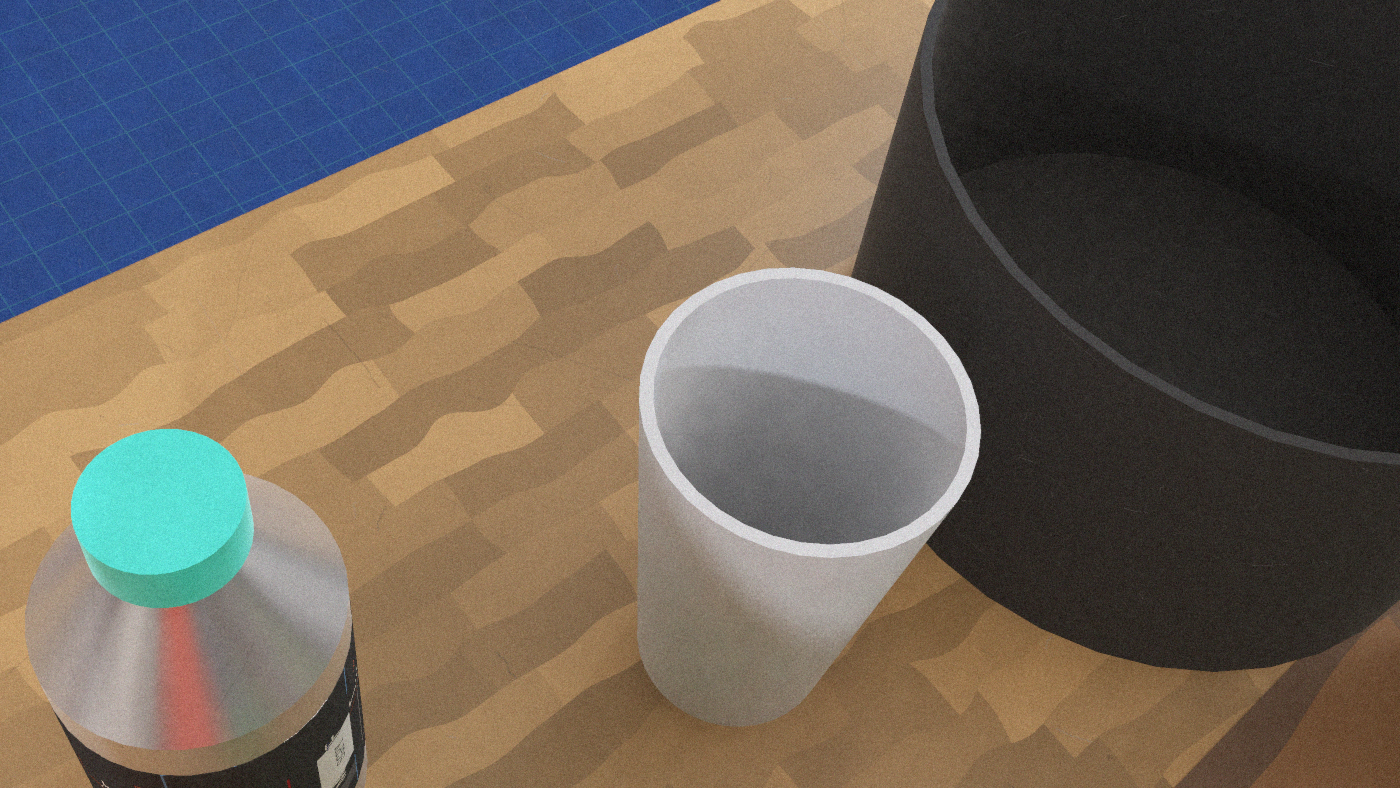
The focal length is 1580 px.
<question>which one is more distant the cup at 791,457 or the point at 914,18
a) the cup at 791,457 b) the point at 914,18</question>
<answer>b)</answer>
<question>Give me the range from the camera to the bottle at 197,626.
a) 1247 mm b) 290 mm c) 601 mm d) 2585 mm</question>
<answer>b)</answer>
<question>Compare the depth of the point at 360,737 and the point at 99,492; which is closer to the camera?
a) the point at 99,492 b) the point at 360,737</question>
<answer>a)</answer>
